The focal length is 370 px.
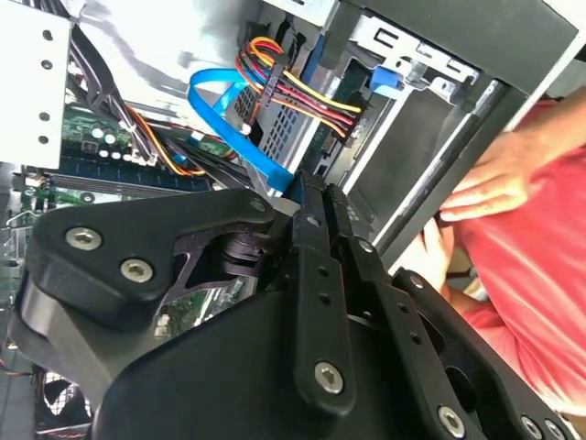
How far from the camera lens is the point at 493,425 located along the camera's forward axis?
8.0 centimetres

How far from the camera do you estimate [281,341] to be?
2.89 inches

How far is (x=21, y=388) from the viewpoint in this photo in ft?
1.076

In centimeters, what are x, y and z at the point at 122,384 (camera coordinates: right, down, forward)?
(-2.5, 2.5, 5.4)

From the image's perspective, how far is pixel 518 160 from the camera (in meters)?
0.455

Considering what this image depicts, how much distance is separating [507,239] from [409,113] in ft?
1.771

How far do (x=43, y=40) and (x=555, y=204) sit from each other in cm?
74.5

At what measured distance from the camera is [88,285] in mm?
63

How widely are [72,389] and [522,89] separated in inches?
16.90

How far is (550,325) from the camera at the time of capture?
0.626 meters

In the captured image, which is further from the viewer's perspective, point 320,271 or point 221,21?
point 221,21

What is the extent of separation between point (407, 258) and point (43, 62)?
51.5cm

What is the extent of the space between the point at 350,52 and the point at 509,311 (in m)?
0.679

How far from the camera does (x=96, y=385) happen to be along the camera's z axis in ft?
0.203

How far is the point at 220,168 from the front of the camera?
0.924ft

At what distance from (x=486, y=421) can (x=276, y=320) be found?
2.12 inches

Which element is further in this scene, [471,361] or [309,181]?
[309,181]

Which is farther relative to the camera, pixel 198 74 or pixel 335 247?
pixel 198 74

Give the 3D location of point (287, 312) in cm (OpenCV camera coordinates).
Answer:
(-0.1, 2.0, 7.9)

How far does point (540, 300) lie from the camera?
0.633 m

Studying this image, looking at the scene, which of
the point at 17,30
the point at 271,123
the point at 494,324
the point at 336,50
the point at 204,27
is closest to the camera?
the point at 17,30

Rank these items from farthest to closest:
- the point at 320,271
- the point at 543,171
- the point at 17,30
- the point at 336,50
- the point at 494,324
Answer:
the point at 494,324 → the point at 543,171 → the point at 336,50 → the point at 17,30 → the point at 320,271

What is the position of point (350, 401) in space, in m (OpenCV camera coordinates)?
(0.010, 0.030, 0.060)
